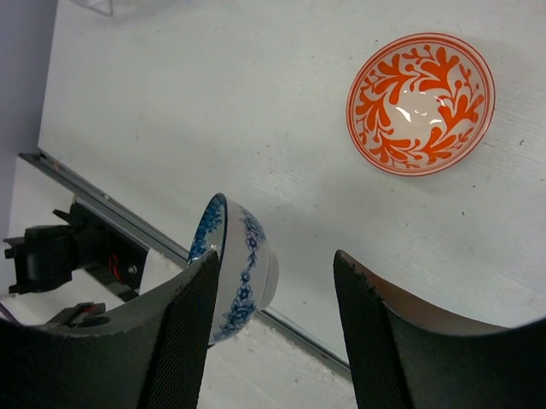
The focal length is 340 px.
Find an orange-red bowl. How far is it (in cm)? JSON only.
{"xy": [421, 102], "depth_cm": 30.7}
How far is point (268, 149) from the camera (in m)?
0.405
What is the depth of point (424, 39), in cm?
26.4
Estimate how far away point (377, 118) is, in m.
0.316
